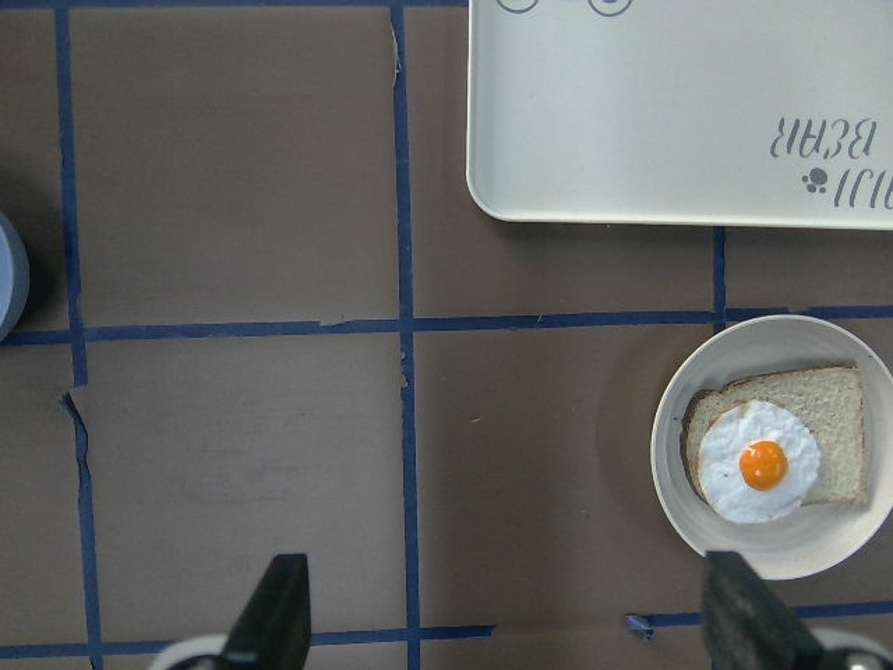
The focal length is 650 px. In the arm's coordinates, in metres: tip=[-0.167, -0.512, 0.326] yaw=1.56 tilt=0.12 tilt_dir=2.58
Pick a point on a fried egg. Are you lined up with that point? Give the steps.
Fried egg: pixel (761, 457)
Spot straight below the gripper: (444, 409)
Offset right in the image: about 0.228 m
Offset up in the image: about -0.039 m
Image right, in the arm's axes = (cos(yaw), sin(yaw)) = (cos(1.56), sin(1.56)) = (0.011, 1.000)
Image up, in the arm's axes = (-sin(yaw), cos(yaw)) = (-1.000, 0.011)
Move = offset right * image right + offset up * image up = 0.228 * (0.011, 1.000) + (-0.039) * (-1.000, 0.011) = (0.042, 0.228) m
Goal = tip + move = (-0.167, -0.512) + (0.042, 0.228) = (-0.125, -0.284) m
Distance to move = sqrt(0.042^2 + 0.228^2) = 0.232 m
Lined up (within 0.02 m)? 0.232 >= 0.02, so no
